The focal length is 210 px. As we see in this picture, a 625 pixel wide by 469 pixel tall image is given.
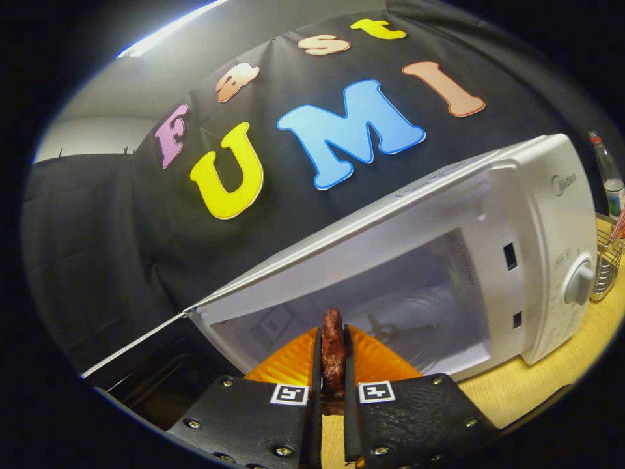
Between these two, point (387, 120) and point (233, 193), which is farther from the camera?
point (233, 193)

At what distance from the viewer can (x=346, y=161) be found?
1.697 ft

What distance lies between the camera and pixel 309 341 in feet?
0.384

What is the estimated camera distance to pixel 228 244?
664mm

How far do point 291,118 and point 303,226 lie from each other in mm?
373

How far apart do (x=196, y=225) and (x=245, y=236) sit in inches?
9.00

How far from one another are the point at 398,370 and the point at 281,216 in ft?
1.799

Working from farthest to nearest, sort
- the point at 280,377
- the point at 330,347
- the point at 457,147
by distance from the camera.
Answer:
the point at 457,147
the point at 330,347
the point at 280,377

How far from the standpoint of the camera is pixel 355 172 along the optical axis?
515 millimetres

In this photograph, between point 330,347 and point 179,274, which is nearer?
point 330,347

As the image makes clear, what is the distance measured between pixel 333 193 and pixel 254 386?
20.48 inches

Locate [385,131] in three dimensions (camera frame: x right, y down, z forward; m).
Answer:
(0.181, -0.313, 0.474)

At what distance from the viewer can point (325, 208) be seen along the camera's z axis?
55.3 centimetres

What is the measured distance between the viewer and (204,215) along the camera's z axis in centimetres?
68.6

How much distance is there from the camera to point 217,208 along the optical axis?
0.664 metres

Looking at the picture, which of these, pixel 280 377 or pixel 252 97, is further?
pixel 252 97

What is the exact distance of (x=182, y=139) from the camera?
71.3 cm

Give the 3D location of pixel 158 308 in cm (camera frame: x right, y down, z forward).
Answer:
(-67.5, 34.7, 68.7)

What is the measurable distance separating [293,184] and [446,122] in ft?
1.571

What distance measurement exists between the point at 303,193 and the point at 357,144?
0.208 metres

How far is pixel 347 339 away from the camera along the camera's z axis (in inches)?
4.61

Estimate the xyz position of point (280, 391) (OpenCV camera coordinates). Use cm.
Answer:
(-1.5, 7.0, 6.1)

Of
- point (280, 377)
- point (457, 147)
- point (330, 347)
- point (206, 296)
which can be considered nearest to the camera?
point (280, 377)
